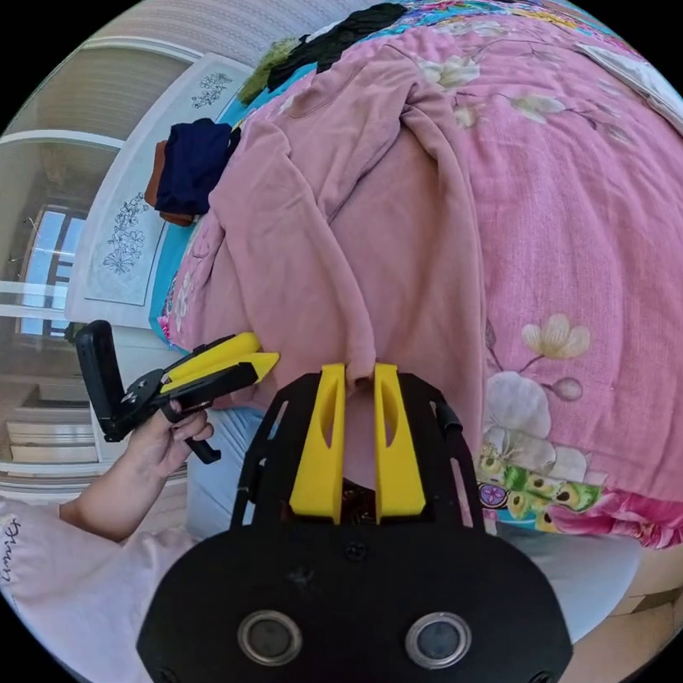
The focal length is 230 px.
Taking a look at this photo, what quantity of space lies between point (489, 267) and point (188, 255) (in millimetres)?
681

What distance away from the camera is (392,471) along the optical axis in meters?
0.062

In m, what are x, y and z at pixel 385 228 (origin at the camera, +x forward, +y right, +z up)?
(0.163, 0.031, 0.085)

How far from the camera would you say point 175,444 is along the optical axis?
7.77 inches

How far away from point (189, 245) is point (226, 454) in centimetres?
57.3

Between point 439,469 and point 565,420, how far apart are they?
96 mm

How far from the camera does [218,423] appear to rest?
37.4cm

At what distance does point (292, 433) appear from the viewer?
0.078 m

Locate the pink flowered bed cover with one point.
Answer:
[623, 232]

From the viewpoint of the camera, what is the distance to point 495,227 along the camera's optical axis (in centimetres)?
11.8

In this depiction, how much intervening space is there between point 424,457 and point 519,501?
0.165 meters

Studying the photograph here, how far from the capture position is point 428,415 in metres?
0.081

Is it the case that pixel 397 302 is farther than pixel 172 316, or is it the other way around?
pixel 172 316

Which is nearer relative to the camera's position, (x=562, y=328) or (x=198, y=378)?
(x=562, y=328)

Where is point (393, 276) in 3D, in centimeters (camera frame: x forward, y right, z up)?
(15.5, 3.5, 4.5)

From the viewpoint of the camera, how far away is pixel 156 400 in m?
0.162

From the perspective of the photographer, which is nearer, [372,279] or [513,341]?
[513,341]

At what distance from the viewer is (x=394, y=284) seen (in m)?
0.153
